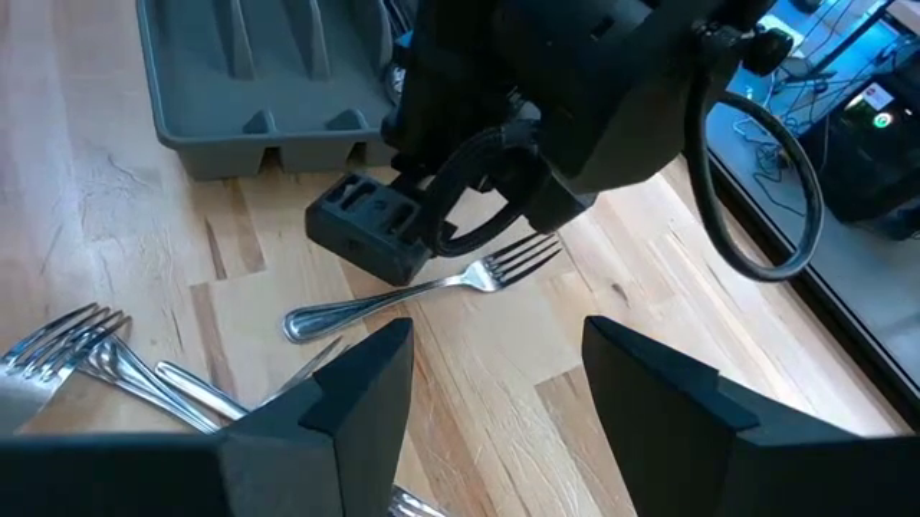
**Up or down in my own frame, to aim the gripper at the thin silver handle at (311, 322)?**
Down

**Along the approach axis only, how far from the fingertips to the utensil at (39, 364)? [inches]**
About 3.6 in

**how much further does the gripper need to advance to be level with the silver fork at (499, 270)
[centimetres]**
About 22.0 cm

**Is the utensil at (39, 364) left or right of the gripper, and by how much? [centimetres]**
21.1 cm left

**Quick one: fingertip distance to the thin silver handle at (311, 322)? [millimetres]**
About 193 mm

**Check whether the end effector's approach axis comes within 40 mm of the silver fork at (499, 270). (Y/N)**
N

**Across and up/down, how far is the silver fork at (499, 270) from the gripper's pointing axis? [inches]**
0.7 in right, 2.8 in down

